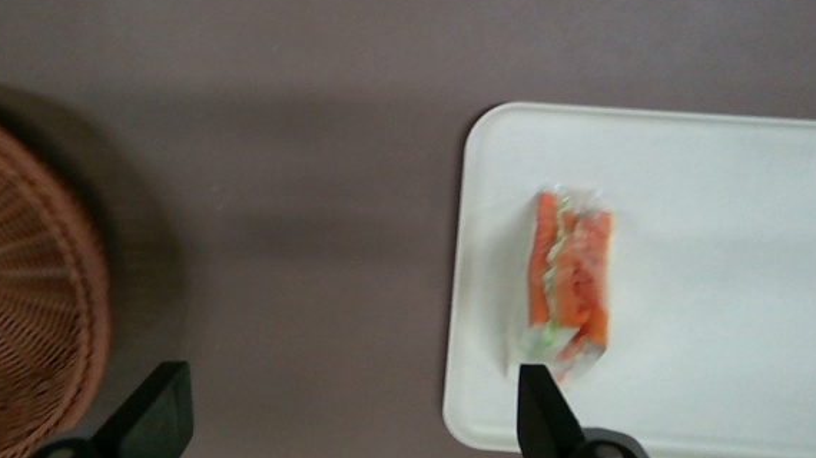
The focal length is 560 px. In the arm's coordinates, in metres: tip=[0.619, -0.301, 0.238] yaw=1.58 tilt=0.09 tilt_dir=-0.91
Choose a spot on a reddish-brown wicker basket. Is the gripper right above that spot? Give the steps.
Reddish-brown wicker basket: pixel (9, 285)
Going straight down, the gripper lands at: (403, 194)
Error right in the picture ≈ -0.295 m
Error up in the picture ≈ -0.069 m
Picture right, in the arm's axes = (cos(yaw), sin(yaw)) = (cos(1.58), sin(1.58)) = (-0.009, 1.000)
Picture up, in the arm's axes = (-sin(yaw), cos(yaw)) = (-1.000, -0.009)
Move = error right · picture right + error up · picture up = -0.295 · (-0.009, 1.000) + (-0.069) · (-1.000, -0.009) = (0.072, -0.294) m
New position = tip + move = (0.619, -0.301) + (0.072, -0.294) = (0.691, -0.595) m
Length of the move = √(0.072² + (-0.294)²) = 0.303 m
Lined up (within 0.02 m)? 0.303 ≥ 0.02, so no
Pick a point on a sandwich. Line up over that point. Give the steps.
Sandwich: pixel (571, 279)
Going straight down, the gripper lands at: (403, 194)
Error right in the picture ≈ 0.112 m
Error up in the picture ≈ -0.049 m
Picture right, in the arm's axes = (cos(yaw), sin(yaw)) = (cos(1.58), sin(1.58)) = (-0.009, 1.000)
Picture up, in the arm's axes = (-sin(yaw), cos(yaw)) = (-1.000, -0.009)
Move = error right · picture right + error up · picture up = 0.112 · (-0.009, 1.000) + (-0.049) · (-1.000, -0.009) = (0.048, 0.112) m
New position = tip + move = (0.619, -0.301) + (0.048, 0.112) = (0.667, -0.189) m
Length of the move = √(0.048² + 0.112²) = 0.122 m
Lined up to begin with (within 0.02 m)? 0.122 ≥ 0.02, so no
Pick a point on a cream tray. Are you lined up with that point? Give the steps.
Cream tray: pixel (740, 201)
Going straight down, the gripper lands at: (403, 194)
Error right in the picture ≈ 0.230 m
Error up in the picture ≈ -0.003 m
Picture right, in the arm's axes = (cos(yaw), sin(yaw)) = (cos(1.58), sin(1.58)) = (-0.009, 1.000)
Picture up, in the arm's axes = (-sin(yaw), cos(yaw)) = (-1.000, -0.009)
Move = error right · picture right + error up · picture up = 0.230 · (-0.009, 1.000) + (-0.003) · (-1.000, -0.009) = (0.001, 0.230) m
New position = tip + move = (0.619, -0.301) + (0.001, 0.230) = (0.620, -0.071) m
Length of the move = √(0.001² + 0.230²) = 0.230 m
Lined up (within 0.02 m)? 0.230 ≥ 0.02, so no
